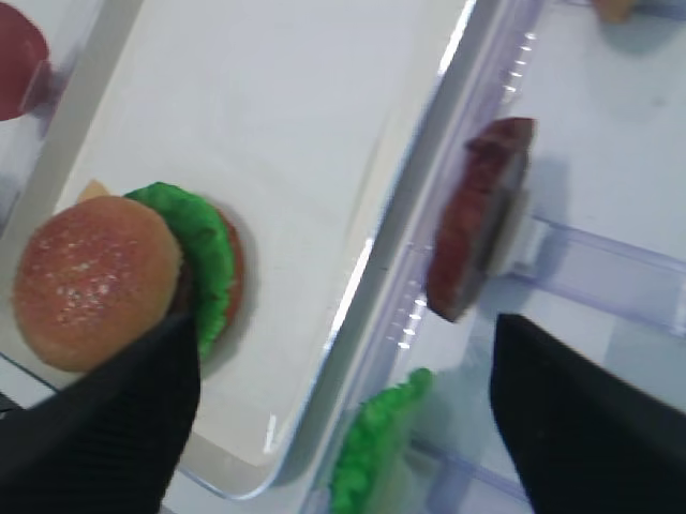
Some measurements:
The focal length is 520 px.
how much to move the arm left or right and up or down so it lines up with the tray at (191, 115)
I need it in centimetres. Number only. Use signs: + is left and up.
(10.1, 1.7)
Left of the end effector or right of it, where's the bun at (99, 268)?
left
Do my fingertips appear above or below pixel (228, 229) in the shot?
below
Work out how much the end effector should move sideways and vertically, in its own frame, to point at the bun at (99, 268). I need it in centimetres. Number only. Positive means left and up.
(12.2, -4.1)
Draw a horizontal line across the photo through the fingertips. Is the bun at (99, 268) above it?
yes
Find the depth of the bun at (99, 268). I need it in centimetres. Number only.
26.2
